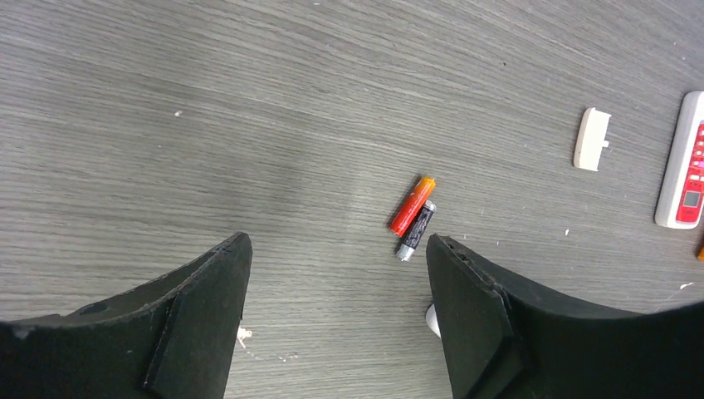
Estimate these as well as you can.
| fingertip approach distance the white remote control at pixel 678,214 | 13.2 cm. |
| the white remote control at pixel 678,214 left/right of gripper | Right. |
